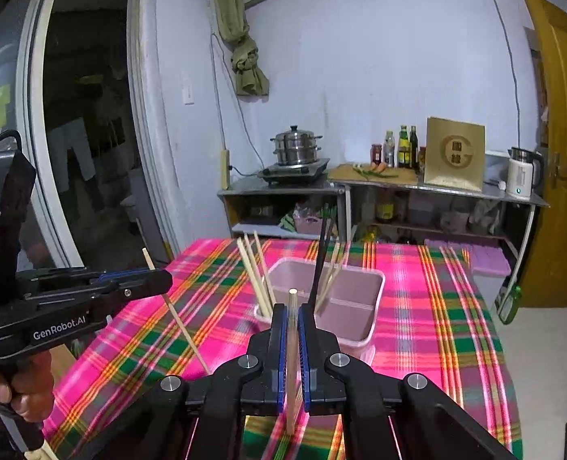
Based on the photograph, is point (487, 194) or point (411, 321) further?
point (487, 194)

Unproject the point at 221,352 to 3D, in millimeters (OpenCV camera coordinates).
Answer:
(-103, 200, 367)

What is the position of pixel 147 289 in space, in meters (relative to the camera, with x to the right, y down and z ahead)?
(-0.094, 0.039, 0.150)

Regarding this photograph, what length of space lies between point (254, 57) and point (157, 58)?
27.36 inches

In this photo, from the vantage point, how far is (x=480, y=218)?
1140mm

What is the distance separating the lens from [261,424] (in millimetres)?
246

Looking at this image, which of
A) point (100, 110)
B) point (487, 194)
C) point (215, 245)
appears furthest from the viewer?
point (100, 110)

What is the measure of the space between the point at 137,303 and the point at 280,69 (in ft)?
5.237

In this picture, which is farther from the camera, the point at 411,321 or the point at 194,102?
the point at 194,102

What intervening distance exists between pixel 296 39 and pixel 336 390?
1.799 meters

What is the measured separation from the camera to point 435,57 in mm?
1003

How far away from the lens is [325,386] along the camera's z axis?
0.062m

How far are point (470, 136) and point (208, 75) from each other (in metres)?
1.386

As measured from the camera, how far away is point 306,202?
134.8 centimetres

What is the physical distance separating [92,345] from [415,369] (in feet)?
2.032

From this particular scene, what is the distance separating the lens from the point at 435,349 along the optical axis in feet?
0.979

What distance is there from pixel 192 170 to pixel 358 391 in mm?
1338

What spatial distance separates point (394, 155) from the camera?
136.9cm

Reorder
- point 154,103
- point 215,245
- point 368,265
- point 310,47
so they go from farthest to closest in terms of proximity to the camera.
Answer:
point 310,47
point 154,103
point 215,245
point 368,265

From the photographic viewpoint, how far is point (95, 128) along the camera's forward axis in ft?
6.769

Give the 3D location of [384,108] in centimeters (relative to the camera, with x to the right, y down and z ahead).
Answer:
(59.7, -74.3, 129.4)

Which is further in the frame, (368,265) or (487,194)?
(487,194)

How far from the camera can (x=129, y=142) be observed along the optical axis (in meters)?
2.405
